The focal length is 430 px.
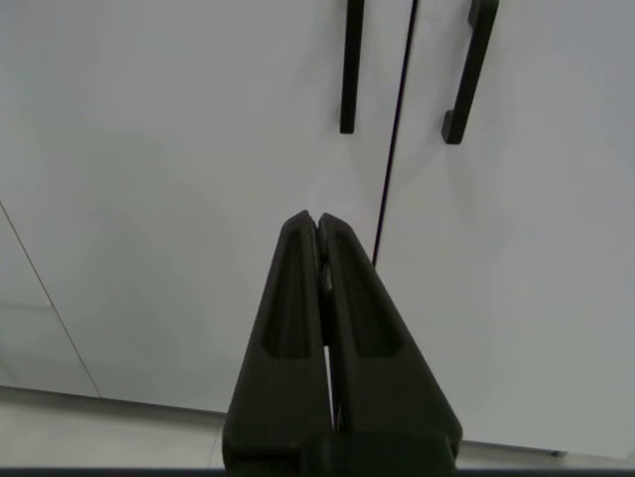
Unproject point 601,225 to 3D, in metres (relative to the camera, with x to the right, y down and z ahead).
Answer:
(0.233, -0.010, 0.369)

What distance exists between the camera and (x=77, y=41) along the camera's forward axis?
30.5cm

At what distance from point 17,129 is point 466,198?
38.7cm

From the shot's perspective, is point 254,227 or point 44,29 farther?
point 254,227

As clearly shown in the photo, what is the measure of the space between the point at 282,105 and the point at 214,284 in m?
0.214

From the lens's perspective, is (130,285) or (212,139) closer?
(212,139)

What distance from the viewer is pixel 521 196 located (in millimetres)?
355

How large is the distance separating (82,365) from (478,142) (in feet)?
1.877

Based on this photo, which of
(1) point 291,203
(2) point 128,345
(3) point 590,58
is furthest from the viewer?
(2) point 128,345

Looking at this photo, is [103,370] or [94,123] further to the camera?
[103,370]

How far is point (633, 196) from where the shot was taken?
0.351 metres

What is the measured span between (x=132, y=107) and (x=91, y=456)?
0.593m

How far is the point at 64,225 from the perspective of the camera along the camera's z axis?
0.420 meters

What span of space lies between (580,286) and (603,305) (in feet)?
0.120

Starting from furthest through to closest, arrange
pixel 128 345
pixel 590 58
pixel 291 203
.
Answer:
pixel 128 345 → pixel 291 203 → pixel 590 58

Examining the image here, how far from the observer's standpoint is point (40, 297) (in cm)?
49.4

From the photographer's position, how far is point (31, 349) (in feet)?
1.860

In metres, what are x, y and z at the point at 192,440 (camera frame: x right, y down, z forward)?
(-0.202, 0.327, 0.679)

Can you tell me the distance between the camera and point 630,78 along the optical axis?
29.7 centimetres

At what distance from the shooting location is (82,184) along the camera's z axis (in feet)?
1.264

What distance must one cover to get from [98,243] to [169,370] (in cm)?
22.0

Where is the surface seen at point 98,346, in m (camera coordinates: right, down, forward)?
(-0.288, 0.142, 0.545)

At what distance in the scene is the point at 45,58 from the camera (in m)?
0.314
